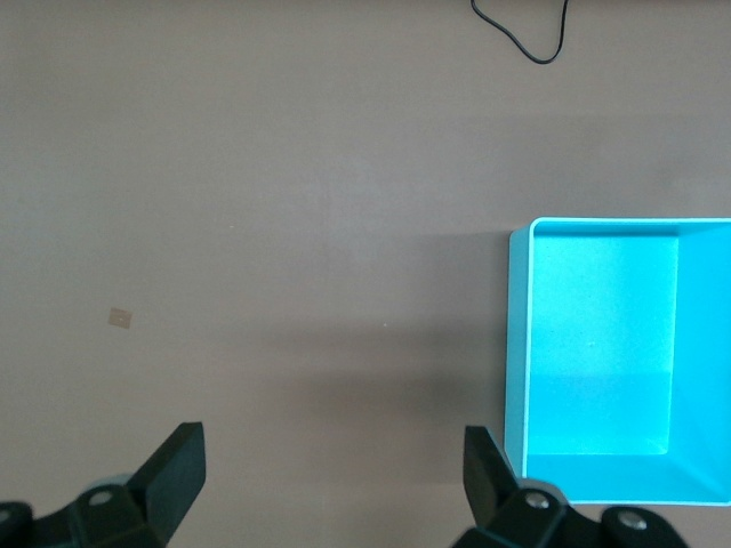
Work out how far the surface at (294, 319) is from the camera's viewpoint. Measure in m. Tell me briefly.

Close to 0.59 meters.

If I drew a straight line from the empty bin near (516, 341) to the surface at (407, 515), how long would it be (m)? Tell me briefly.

Somewhere around 0.29 meters.

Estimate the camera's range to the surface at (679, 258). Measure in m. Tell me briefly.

Estimated at 0.57 meters.

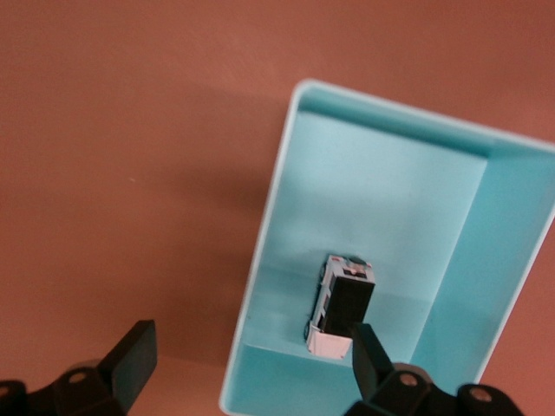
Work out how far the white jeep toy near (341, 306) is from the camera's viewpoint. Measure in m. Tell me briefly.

Close to 0.35 meters.

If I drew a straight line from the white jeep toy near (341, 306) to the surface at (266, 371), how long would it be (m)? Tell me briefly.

Somewhere around 0.13 meters.

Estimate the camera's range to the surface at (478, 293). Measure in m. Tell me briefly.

Estimated at 0.34 meters.

